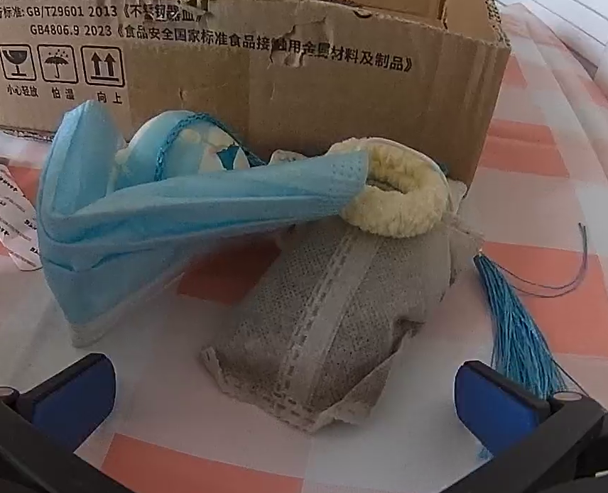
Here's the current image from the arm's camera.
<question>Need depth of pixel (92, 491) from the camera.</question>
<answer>60 millimeters, roughly.</answer>
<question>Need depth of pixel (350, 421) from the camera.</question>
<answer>140 millimeters, roughly.</answer>
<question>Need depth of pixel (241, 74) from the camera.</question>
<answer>200 millimeters, roughly.</answer>
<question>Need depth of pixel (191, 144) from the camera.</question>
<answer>171 millimeters, roughly.</answer>
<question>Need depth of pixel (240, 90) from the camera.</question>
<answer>206 millimeters, roughly.</answer>
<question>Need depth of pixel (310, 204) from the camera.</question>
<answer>145 millimeters, roughly.</answer>
